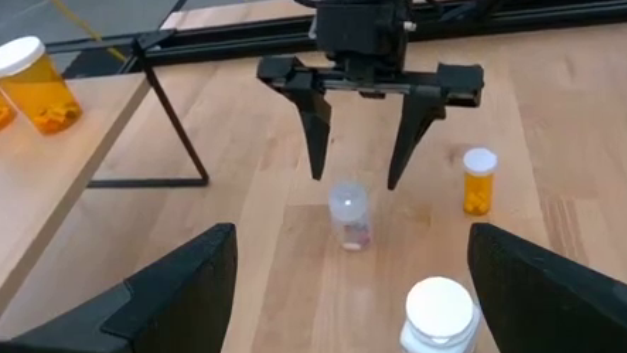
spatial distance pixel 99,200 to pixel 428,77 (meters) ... 0.39
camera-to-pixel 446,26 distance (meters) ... 0.59
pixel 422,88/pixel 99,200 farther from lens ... pixel 99,200
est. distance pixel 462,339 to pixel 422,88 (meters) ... 0.18
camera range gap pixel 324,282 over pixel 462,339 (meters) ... 0.13
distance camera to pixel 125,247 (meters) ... 0.47
